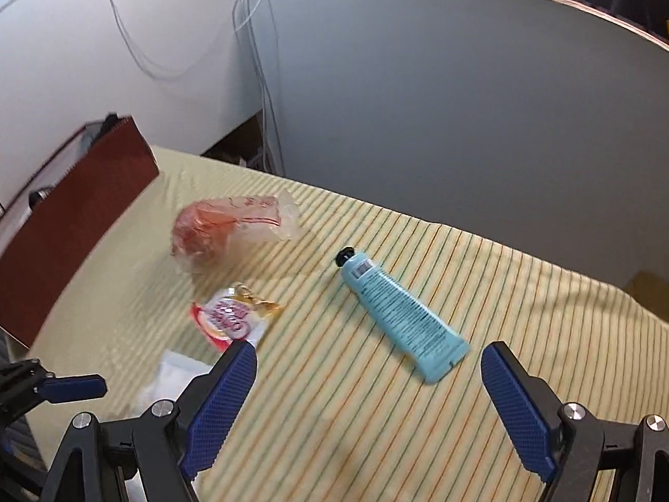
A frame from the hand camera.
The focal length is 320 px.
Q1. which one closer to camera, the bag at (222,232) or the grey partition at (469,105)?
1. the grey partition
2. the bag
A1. 2

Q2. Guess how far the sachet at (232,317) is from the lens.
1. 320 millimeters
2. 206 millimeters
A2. 2

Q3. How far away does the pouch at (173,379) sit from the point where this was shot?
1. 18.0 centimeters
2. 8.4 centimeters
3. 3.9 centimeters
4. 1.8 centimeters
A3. 1

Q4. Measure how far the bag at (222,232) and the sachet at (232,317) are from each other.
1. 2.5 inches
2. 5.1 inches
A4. 1

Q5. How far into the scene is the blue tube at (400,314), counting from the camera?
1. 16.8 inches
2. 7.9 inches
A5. 2

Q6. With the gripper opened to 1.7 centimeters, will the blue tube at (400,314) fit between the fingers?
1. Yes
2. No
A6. 2

